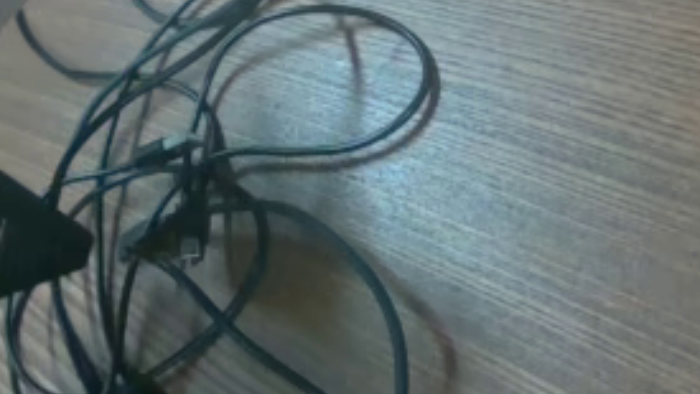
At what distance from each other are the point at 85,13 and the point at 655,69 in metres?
0.283

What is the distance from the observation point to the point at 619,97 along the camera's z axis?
0.263 metres

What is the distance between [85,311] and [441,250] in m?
0.164

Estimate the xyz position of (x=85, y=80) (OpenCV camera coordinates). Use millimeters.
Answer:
(-130, -58, 399)

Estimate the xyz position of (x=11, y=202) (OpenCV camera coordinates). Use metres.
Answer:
(-0.112, 0.002, 0.268)

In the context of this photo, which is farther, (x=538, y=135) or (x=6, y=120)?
(x=6, y=120)

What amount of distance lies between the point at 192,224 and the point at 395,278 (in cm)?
9.7

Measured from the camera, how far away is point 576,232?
257 millimetres

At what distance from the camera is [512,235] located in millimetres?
266

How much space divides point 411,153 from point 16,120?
23.0cm

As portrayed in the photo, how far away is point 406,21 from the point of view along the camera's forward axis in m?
0.315

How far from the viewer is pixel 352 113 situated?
1.028ft

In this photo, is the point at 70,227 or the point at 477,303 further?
the point at 70,227

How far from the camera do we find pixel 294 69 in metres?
0.334

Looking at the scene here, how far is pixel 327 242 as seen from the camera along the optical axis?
30.1cm

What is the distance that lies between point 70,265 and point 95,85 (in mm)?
123

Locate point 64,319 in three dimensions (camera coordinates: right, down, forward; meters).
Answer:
(-0.123, 0.053, 0.353)

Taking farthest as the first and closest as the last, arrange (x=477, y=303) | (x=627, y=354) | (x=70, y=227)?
(x=70, y=227), (x=477, y=303), (x=627, y=354)

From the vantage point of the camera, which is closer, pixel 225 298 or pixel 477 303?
pixel 477 303

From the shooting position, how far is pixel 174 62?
372 millimetres

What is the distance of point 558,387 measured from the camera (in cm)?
24.5

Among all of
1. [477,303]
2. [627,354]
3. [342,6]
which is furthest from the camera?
[342,6]

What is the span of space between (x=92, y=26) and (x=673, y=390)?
0.315 metres
